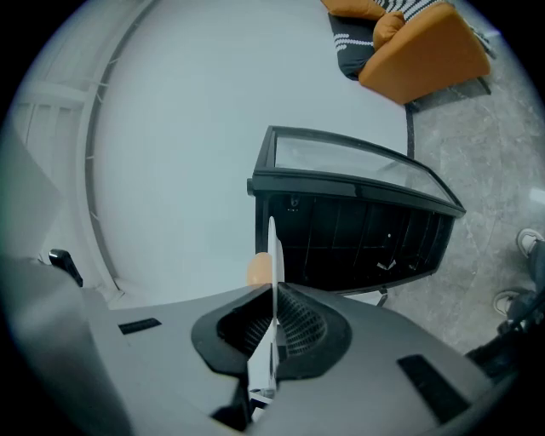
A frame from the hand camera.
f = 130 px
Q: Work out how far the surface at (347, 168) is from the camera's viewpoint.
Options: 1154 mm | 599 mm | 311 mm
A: 599 mm
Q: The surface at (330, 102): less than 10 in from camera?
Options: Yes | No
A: No
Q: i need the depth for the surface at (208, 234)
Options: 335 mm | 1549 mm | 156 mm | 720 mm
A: 720 mm
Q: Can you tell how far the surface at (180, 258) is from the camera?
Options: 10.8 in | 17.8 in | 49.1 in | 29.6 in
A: 29.6 in
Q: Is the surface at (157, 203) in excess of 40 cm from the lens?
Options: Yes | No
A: Yes
